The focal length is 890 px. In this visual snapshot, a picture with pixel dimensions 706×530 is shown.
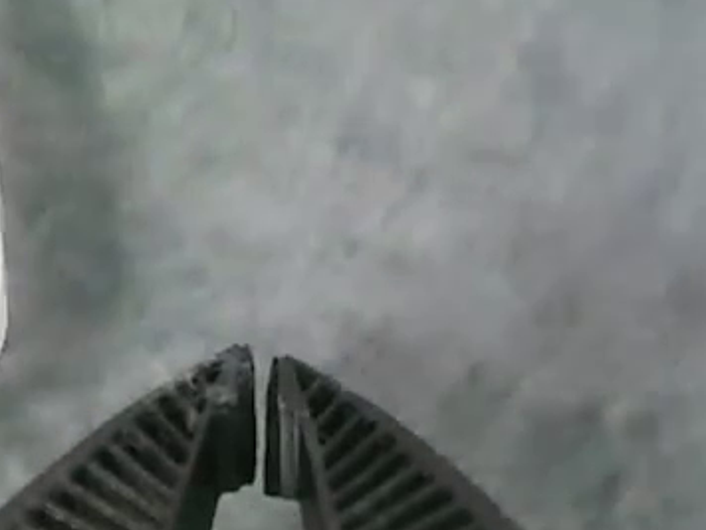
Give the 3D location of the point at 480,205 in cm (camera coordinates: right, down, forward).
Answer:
(2.9, -1.4, 20.6)

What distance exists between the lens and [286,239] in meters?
0.195

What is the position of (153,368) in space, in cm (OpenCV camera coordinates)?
(-4.1, 2.1, 18.3)

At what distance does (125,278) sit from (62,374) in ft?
0.076

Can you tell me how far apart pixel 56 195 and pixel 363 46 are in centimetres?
8.0

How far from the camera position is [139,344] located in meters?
0.183

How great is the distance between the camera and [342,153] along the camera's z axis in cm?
20.4

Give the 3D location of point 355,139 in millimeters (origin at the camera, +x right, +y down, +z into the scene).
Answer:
(1, -29, 206)

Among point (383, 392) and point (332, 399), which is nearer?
point (332, 399)

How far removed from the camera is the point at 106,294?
7.29 inches

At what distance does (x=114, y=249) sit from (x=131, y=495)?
9.6 centimetres

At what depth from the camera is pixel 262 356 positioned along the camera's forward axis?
187 mm

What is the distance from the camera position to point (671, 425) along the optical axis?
0.650 ft

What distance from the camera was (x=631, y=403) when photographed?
0.650 ft

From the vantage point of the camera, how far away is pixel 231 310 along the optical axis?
18.9 cm

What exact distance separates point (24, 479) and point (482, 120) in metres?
0.127

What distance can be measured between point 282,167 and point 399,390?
5.6 cm

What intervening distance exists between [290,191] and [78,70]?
0.181ft

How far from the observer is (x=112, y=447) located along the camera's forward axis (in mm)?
108

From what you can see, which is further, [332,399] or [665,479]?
[665,479]
